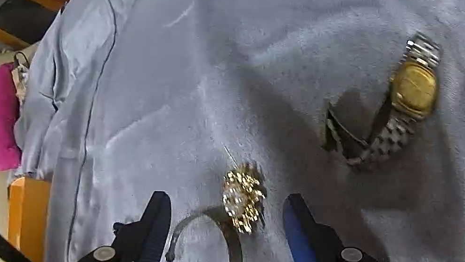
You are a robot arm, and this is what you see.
Q1. Toward the gold-faced watch: must the gold brooch shift left or right in the frame?
1) left
2) right
A1. 2)

Q2. Which way, up or down in the image, would the gold brooch have to slide to end up at the gold-faced watch?
1) up
2) down
A2. 1)

